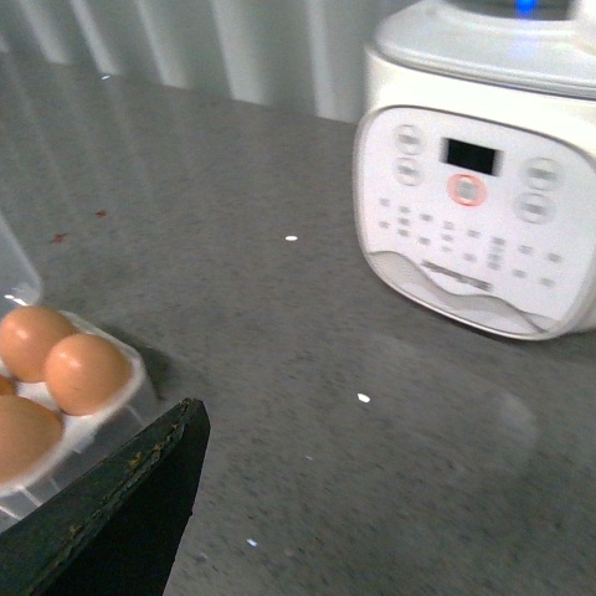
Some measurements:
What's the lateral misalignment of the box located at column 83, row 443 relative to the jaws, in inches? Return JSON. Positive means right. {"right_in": -6.1}
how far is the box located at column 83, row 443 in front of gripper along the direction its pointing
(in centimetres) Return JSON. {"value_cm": 11.3}
